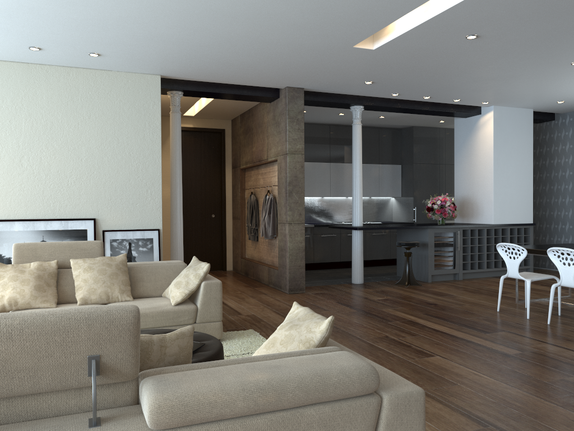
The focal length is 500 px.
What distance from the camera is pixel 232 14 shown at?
14.7ft

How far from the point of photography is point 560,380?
3.57 metres

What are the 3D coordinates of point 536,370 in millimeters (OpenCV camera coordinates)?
(1904, 1184, 3798)

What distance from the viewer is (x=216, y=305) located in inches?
179

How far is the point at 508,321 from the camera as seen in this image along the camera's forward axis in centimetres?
542

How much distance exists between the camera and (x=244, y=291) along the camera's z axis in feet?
24.5

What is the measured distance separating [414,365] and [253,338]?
5.07 ft

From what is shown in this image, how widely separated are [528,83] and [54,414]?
7.36m

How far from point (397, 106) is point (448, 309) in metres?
3.65

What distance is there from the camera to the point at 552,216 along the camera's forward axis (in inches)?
380

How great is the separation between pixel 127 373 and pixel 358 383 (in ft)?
2.56

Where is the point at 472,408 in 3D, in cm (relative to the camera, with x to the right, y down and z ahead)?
(116, 120, 310)

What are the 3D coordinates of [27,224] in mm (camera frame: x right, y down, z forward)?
(-3088, 110, 5909)

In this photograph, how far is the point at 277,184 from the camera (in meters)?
7.55

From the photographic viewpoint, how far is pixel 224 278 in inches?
348

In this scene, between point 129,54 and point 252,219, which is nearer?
point 129,54

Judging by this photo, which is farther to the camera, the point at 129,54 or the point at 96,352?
the point at 129,54

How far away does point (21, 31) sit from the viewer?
192 inches

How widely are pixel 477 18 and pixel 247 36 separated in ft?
7.25

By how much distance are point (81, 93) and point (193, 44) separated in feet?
5.84

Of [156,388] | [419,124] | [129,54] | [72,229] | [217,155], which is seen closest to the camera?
[156,388]

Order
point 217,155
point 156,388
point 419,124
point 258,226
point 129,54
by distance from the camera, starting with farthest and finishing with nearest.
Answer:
point 419,124 > point 217,155 > point 258,226 > point 129,54 > point 156,388

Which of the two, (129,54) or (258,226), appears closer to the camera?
(129,54)
